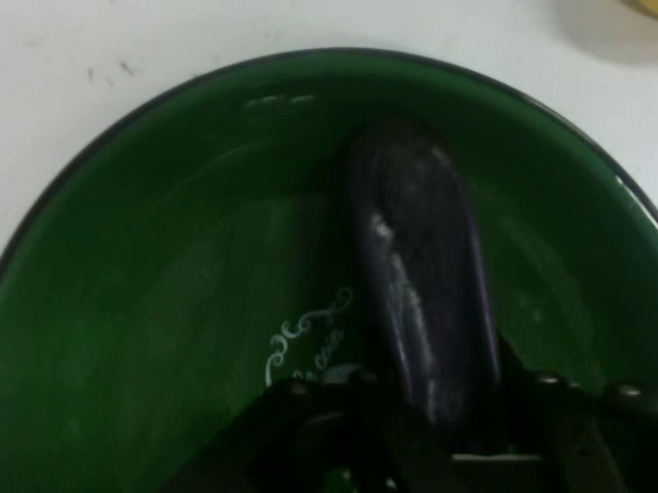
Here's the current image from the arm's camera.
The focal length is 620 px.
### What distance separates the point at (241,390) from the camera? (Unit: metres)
Roughly 0.20 metres from the viewpoint.

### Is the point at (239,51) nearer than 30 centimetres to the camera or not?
yes

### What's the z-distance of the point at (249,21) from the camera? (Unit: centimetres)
The camera is 21 centimetres from the point at (249,21).

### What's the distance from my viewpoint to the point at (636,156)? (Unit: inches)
Somewhere near 8 inches.

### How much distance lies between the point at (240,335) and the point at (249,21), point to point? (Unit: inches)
Somewhere around 4 inches.

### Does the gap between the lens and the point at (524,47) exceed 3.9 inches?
yes

